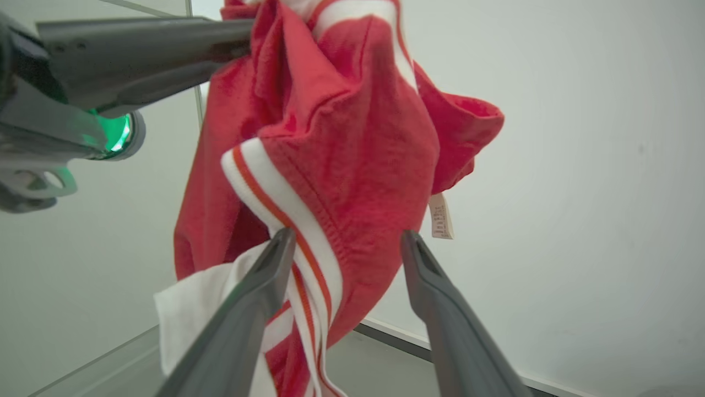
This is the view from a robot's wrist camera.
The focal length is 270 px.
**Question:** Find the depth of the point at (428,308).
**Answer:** Its depth is about 7.7 centimeters.

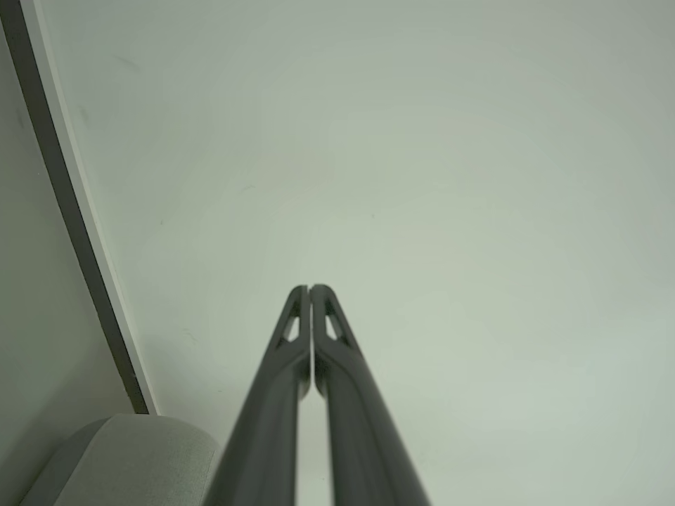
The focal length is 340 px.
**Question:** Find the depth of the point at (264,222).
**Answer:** Its depth is about 66.4 centimeters.

